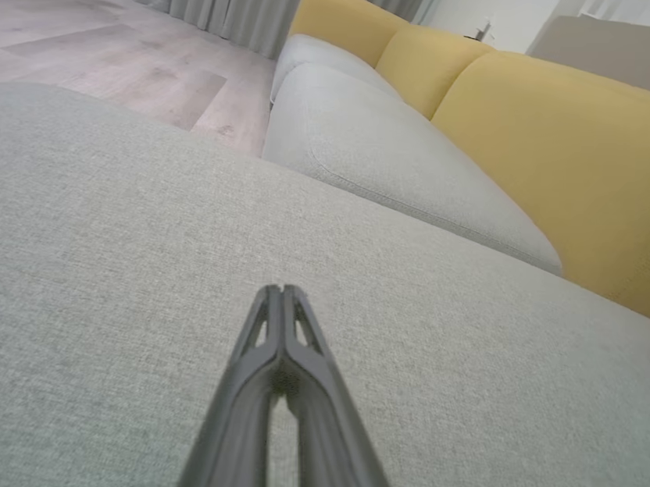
Operator: Tell me which of the point at (649, 417) and the yellow backrest located at (601, 166) sits nearer to the lens.
Robot: point at (649, 417)
Operator: How far apart are the yellow backrest located at (601, 166) and the point at (479, 389) in real space, point to point? (Unit: cm) Roughly is fine. Number only.
Robot: 80
Operator: Estimate the distance between the camera and the point at (354, 200). (Unit: cm) Roughly is fine. Number only.
Robot: 42
Operator: Is it the point at (466, 440) or the point at (479, 389) that's farther from the camera?
Robot: point at (479, 389)
